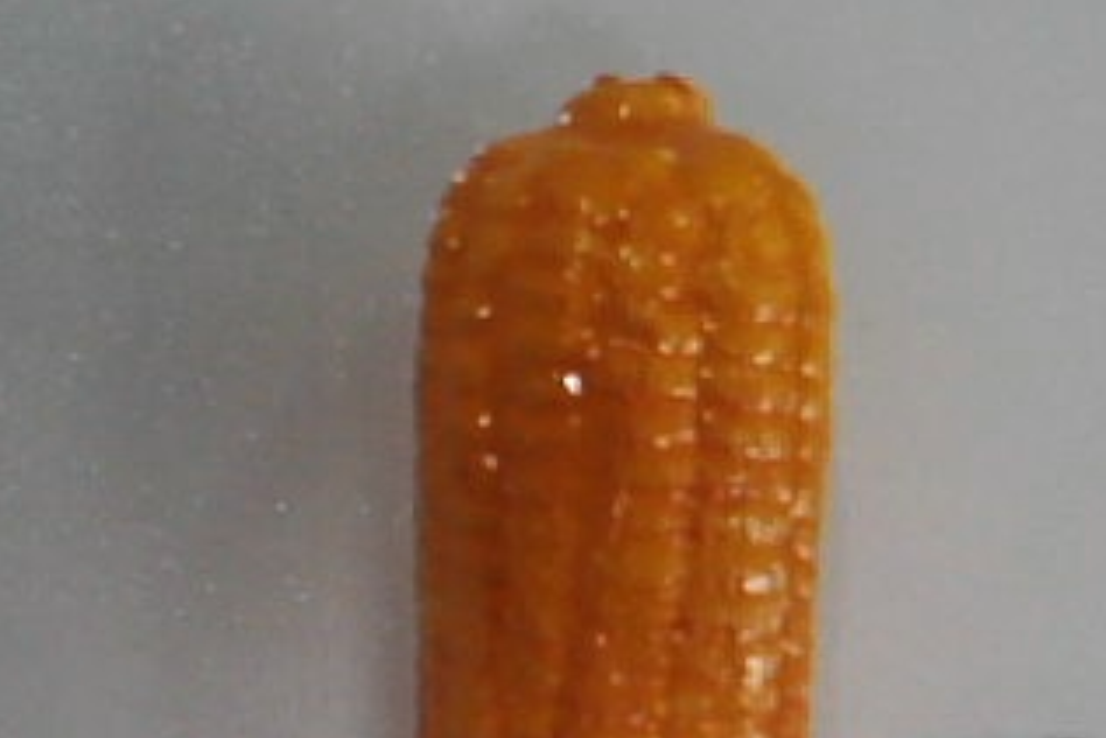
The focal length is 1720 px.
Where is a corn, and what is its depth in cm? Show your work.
Location: (628, 288)
Edge pixels: (421, 689), (810, 689)
Apparent span = 810 - 421 = 389 px
Actual span ~ 3.9 cm
Distance = focal length * actual span / apparent span = 1720 * 3.9 / 389 = 17.2 cm
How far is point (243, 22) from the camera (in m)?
0.204
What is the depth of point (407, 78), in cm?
20.5
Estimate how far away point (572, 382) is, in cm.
16.4
